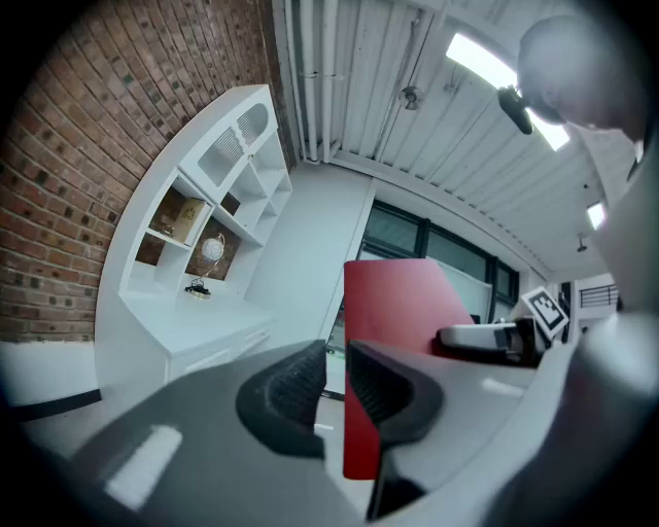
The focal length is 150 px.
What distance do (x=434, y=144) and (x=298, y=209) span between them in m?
1.822

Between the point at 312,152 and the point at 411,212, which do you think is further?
the point at 411,212

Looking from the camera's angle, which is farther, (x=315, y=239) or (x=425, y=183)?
(x=425, y=183)

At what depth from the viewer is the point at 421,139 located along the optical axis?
1375mm

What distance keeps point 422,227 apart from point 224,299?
2694mm

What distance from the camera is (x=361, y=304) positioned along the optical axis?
0.658 ft

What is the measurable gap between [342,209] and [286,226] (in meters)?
0.705

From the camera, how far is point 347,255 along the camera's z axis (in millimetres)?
1710

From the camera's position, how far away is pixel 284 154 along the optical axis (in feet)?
5.126

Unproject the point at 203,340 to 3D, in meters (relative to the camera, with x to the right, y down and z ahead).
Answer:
(-0.438, 0.262, 0.399)

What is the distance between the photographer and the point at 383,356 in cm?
7.9

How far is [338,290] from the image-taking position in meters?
1.608

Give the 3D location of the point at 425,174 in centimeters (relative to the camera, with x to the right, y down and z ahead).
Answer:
(129.7, -124.3, 181.1)

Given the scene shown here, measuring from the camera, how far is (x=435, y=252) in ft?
7.270

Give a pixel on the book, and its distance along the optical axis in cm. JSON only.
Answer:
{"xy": [396, 299], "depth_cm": 19.9}

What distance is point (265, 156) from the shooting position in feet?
3.511

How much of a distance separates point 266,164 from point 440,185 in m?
2.278
